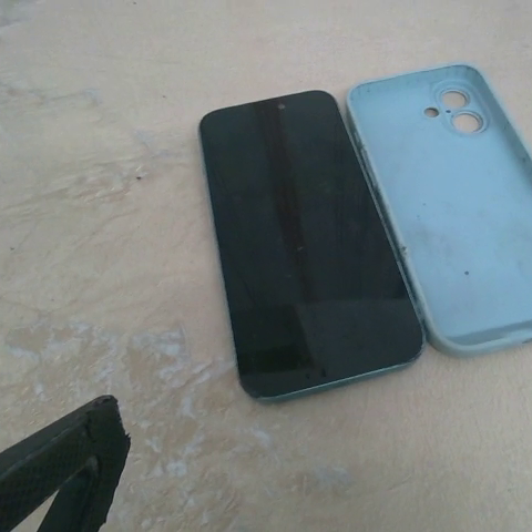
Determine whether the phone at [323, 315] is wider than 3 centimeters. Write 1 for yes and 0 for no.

1

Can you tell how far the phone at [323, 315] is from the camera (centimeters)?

Approx. 16.5 centimeters.

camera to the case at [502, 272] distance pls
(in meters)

Approx. 0.176 meters.

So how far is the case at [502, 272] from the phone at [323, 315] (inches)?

Approx. 3.0 inches.

